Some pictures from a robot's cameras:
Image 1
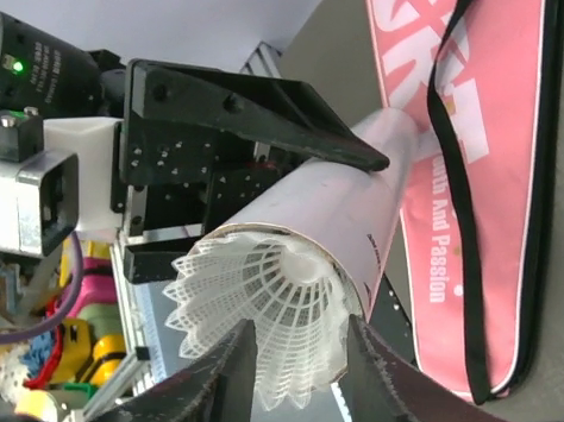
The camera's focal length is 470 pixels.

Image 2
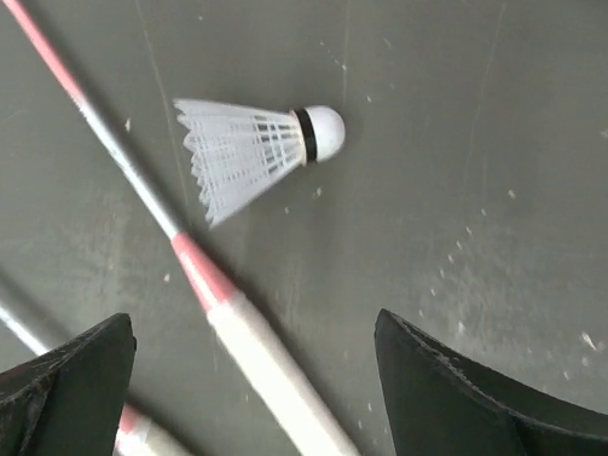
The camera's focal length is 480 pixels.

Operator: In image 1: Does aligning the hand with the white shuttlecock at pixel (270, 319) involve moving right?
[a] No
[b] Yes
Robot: a
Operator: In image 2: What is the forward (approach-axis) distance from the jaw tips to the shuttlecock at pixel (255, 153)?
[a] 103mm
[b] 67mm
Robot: a
